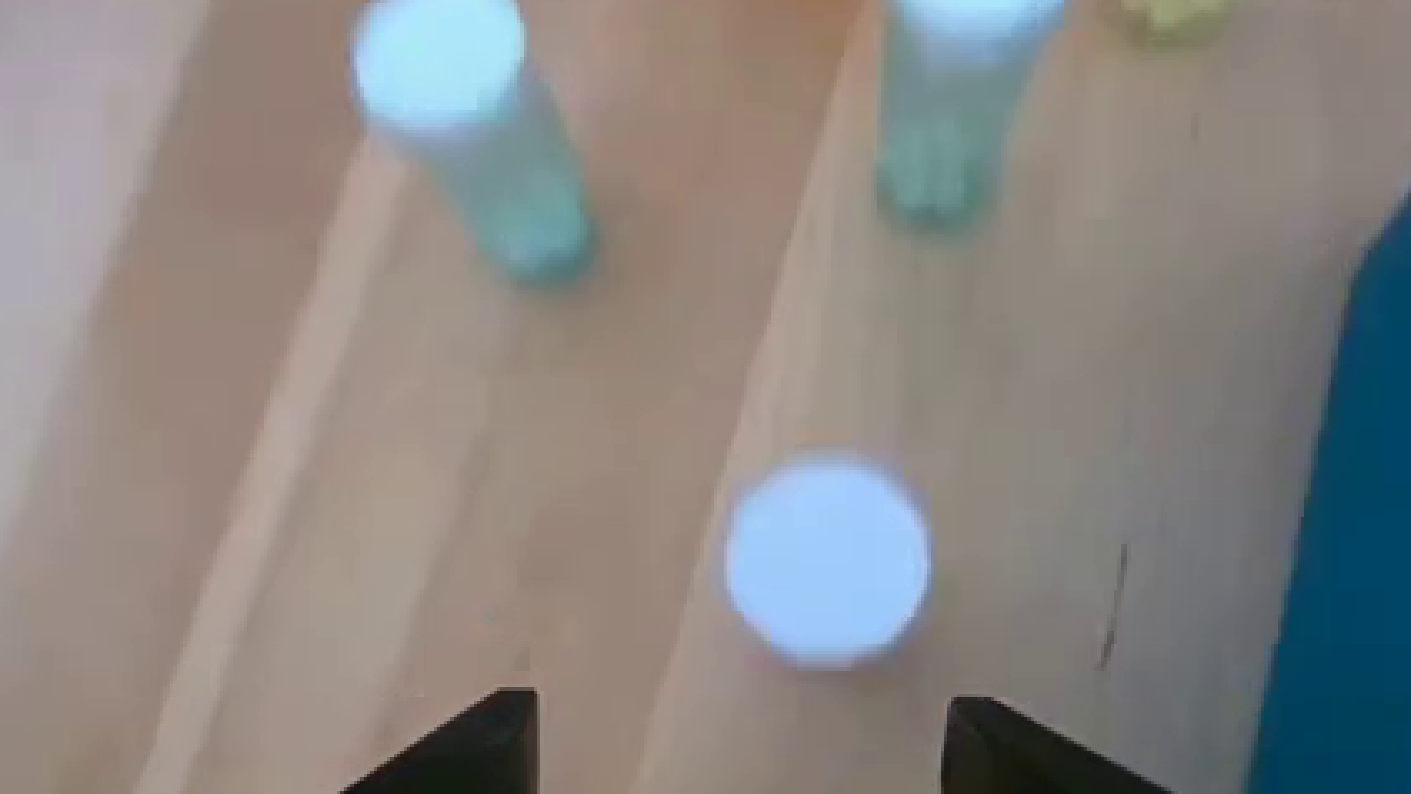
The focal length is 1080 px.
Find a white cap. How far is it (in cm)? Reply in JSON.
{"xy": [825, 538], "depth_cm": 16.6}
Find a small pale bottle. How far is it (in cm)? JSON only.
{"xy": [455, 98], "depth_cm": 15.2}
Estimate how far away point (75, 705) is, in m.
0.208
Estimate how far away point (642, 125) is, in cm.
21.5
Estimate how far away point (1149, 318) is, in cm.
19.4
